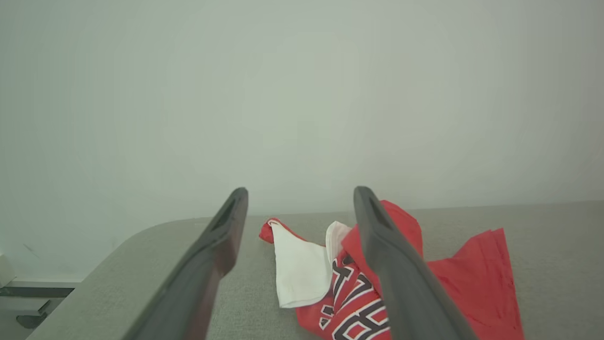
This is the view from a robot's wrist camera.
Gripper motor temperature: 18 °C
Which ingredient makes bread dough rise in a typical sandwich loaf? Yeast
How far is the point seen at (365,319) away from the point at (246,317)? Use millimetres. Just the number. 129
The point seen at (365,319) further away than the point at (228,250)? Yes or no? yes
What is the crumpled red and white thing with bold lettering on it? It looks like a piece of fabric, possibly a garment.
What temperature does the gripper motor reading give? The gripper motor temperature is 18 °C.
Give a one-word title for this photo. Gripper
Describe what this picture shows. Two dark gripper fingers reach over a crumpled red and white cloth on a grey surface, with a pale wall behind.
